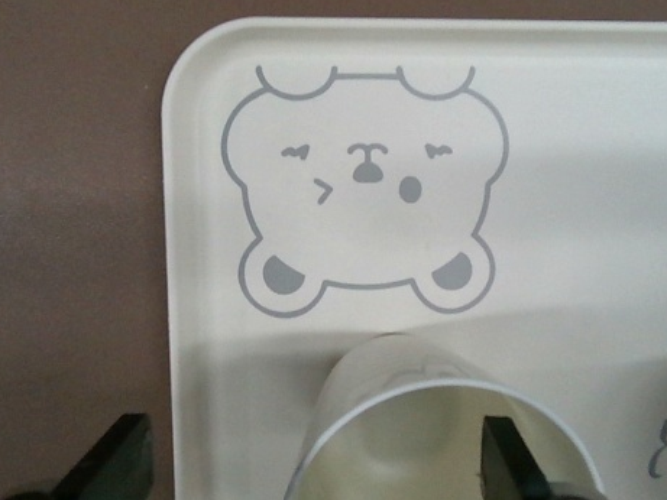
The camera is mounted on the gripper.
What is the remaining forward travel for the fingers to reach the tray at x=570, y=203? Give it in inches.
2.0

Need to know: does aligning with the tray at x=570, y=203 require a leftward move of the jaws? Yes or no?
No.

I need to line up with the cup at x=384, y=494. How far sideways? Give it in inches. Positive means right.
0.9

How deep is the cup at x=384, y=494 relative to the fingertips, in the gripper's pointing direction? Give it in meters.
0.036

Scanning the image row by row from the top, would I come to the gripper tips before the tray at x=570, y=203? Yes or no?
No.

